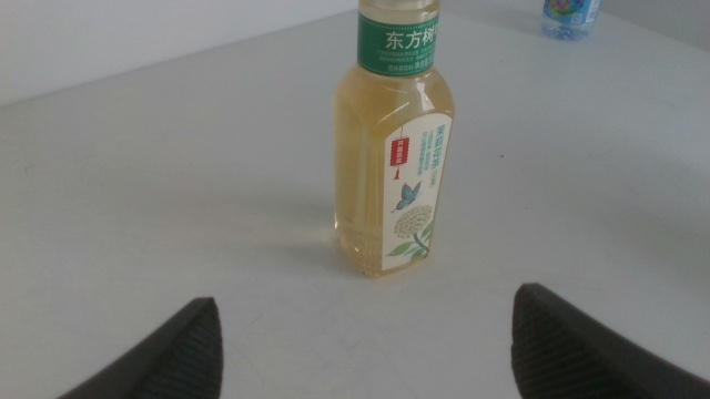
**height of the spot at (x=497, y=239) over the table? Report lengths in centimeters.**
0.0

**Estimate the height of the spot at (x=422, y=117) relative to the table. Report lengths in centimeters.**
12.9

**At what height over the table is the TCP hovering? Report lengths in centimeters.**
16.8

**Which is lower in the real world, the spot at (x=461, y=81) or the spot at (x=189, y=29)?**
spot at (x=461, y=81)

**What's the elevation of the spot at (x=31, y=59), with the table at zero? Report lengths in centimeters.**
3.4

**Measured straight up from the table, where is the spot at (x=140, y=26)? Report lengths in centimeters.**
4.3

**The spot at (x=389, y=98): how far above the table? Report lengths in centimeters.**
14.2

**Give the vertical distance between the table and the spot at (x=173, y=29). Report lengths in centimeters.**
3.2

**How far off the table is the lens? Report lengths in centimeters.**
27.1

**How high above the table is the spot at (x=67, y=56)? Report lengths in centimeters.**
2.8

